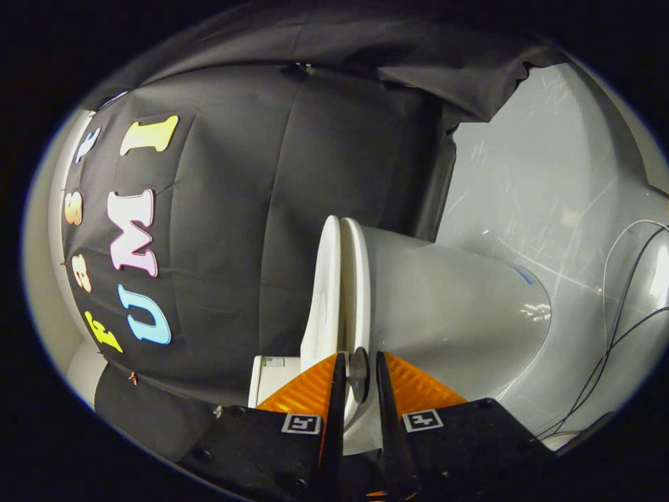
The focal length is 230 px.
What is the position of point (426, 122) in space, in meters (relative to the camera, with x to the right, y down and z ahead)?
(0.302, -0.518, 0.624)

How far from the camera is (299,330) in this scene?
79.0cm

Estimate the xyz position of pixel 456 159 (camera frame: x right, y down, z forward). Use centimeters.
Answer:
(36.5, -33.2, 58.1)

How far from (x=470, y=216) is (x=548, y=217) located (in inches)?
9.80

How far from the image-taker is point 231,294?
714 millimetres

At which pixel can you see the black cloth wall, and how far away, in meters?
(241, 229), 0.661 meters

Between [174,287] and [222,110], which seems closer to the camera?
[222,110]

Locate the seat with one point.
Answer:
(356, 286)

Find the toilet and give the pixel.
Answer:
(451, 307)

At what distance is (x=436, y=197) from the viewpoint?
0.658 meters

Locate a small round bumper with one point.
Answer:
(357,372)

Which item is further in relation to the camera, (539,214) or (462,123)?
(462,123)

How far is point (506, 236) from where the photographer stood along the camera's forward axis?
38.5cm

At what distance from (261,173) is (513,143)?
67.6 cm

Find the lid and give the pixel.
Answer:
(324,293)

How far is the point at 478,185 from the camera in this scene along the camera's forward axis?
0.485 metres

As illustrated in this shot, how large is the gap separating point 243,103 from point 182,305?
827 millimetres

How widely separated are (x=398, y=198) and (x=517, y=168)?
15.51 inches

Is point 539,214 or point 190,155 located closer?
point 539,214

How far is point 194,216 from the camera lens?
626 mm

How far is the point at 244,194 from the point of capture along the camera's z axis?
0.631m

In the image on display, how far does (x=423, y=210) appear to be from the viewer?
69.0 centimetres
